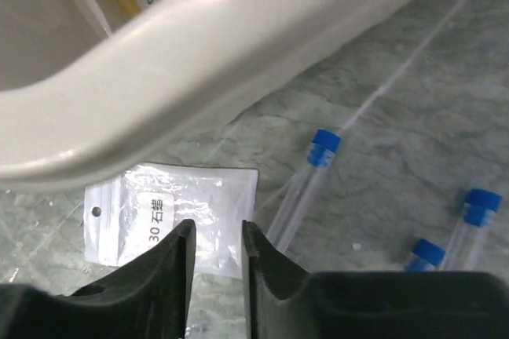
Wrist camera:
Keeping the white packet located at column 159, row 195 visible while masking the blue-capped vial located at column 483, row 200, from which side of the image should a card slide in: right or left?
right
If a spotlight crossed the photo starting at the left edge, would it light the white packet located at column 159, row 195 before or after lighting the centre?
before
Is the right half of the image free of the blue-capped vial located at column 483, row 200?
no
